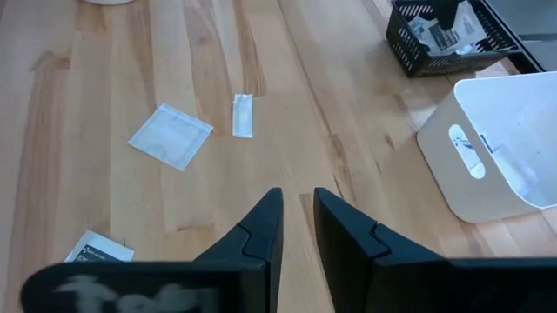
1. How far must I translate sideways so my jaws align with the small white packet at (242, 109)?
Estimate: 52 mm to the left.
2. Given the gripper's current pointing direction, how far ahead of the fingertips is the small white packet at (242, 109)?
230 mm ahead.
